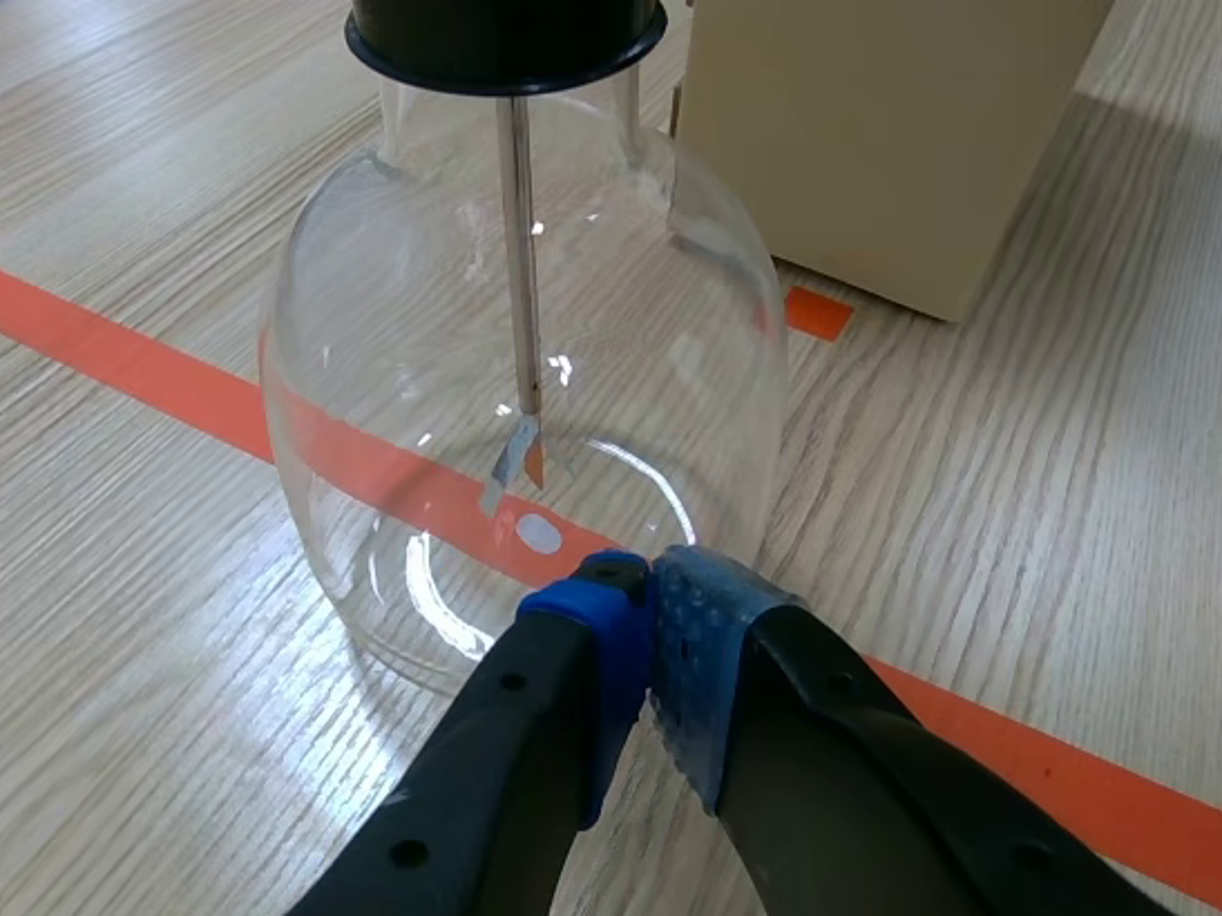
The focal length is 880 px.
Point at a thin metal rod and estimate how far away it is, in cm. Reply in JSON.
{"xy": [512, 110], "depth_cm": 10.4}
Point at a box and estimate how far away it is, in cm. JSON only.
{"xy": [879, 128], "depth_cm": 22.8}
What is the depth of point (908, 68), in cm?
21.5
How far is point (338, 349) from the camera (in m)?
0.128
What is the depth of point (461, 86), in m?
0.102
